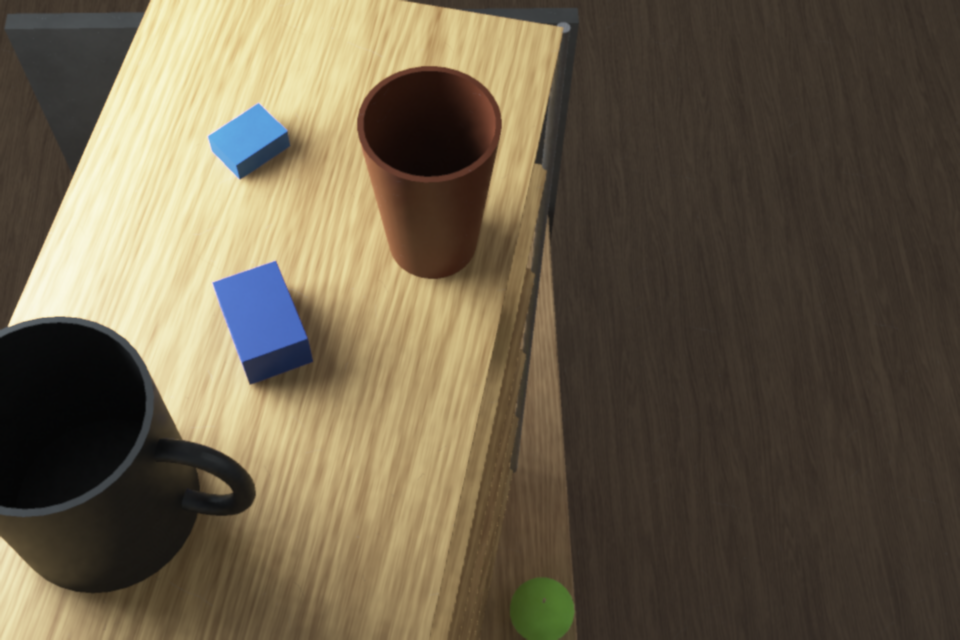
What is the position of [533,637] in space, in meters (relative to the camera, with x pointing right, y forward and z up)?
(0.054, 1.237, -0.319)

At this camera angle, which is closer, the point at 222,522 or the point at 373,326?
the point at 222,522

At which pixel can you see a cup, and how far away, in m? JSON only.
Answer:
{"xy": [430, 142], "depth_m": 0.630}

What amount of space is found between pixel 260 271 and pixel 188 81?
15.6 centimetres

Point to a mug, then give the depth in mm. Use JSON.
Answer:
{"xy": [80, 443], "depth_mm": 601}

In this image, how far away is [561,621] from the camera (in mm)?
1233

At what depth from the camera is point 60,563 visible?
531 mm

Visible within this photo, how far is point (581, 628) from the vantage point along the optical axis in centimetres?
222.8

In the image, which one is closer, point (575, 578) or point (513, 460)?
point (513, 460)

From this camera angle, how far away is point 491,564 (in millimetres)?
1305

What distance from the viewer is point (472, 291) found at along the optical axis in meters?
0.651

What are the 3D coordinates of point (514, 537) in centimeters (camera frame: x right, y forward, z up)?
(3.7, 132.7, -23.4)

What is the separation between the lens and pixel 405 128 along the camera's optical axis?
2.024ft

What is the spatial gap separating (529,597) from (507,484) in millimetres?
150

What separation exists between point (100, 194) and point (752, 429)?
1.919 meters

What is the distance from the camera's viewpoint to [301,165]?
0.687m

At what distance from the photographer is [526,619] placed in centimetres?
123.2

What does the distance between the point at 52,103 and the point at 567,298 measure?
1396 mm

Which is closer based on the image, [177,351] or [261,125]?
[177,351]
